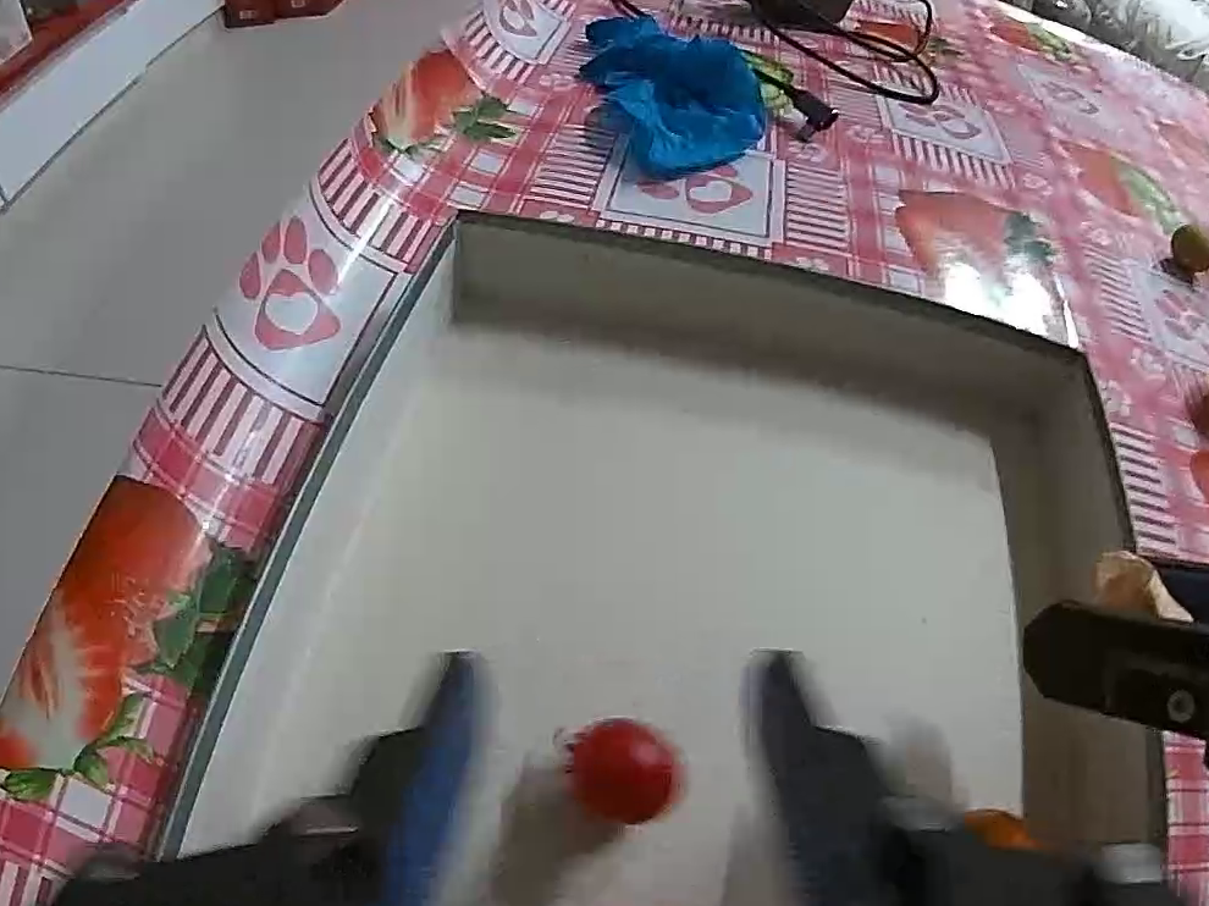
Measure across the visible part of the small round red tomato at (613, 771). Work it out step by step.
Real size ≈ 2.1 cm
Endpoints: (569, 771), (679, 771)
Size in the image = 679 - 569 = 110 px
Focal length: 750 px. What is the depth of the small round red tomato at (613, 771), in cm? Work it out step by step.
Depth = focal length * real size / size in the image = 750 * 2.1 / 110 = 14.3 cm
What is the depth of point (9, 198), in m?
1.055
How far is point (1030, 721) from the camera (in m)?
0.170
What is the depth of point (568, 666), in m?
0.174
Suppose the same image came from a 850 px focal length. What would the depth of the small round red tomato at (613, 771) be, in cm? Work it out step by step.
Depth = focal length * real size / size in the image = 850 * 2.1 / 110 = 16.2 cm
